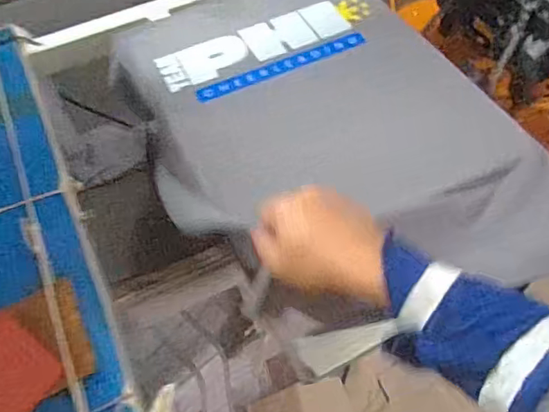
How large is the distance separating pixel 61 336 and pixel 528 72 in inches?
40.44

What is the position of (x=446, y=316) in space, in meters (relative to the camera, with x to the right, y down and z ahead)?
(0.114, 0.072, 0.376)

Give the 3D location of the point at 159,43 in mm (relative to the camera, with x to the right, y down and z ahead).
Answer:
(-188, -263, 850)

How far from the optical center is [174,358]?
1.138 meters

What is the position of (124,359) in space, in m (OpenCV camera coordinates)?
(-0.138, 0.138, 0.504)

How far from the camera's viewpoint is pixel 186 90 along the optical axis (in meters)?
0.746

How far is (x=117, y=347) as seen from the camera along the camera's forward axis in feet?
1.670

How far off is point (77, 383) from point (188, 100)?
396mm

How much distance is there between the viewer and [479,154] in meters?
0.764

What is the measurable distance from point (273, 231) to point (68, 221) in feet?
0.872

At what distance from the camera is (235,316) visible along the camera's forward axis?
120.1 cm

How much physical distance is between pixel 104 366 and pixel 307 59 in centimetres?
50.3

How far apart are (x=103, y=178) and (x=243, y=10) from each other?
376mm

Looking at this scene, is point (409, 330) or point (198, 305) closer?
point (409, 330)

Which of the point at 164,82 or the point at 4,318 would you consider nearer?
the point at 4,318

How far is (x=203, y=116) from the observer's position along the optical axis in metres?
0.728

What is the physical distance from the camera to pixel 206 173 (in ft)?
2.276

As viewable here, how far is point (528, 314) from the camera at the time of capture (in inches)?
14.81

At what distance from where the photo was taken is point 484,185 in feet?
2.096

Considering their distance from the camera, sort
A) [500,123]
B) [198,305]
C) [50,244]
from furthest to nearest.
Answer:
[198,305] > [500,123] > [50,244]

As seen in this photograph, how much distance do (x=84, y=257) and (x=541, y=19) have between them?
37.30 inches

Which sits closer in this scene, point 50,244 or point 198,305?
point 50,244

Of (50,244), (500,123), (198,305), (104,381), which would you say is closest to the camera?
(104,381)
